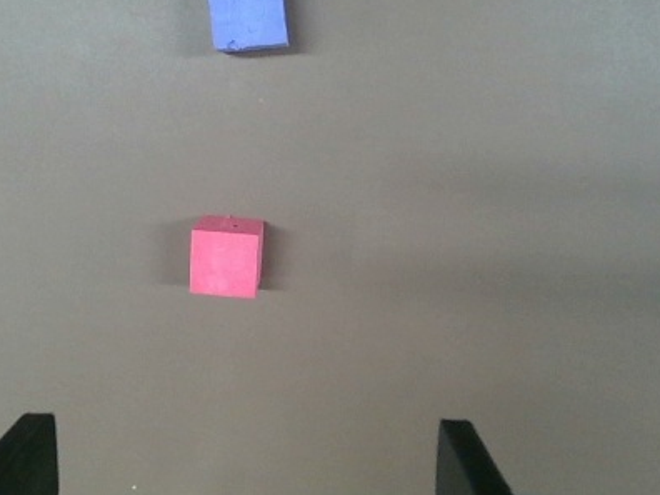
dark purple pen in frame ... no
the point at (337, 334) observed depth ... 0.656 m
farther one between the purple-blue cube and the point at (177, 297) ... the point at (177, 297)
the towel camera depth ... can't see any towel
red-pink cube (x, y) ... (227, 260)
